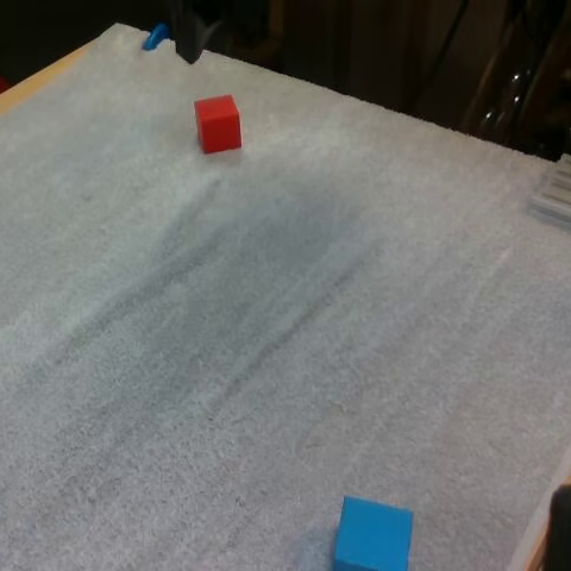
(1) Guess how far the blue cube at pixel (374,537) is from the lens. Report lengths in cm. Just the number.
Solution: 38.3
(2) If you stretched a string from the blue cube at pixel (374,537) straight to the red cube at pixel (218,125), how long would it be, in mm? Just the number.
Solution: 386
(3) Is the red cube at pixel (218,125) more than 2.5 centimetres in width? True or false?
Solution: true
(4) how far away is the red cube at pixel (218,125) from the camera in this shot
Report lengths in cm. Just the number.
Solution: 63.7
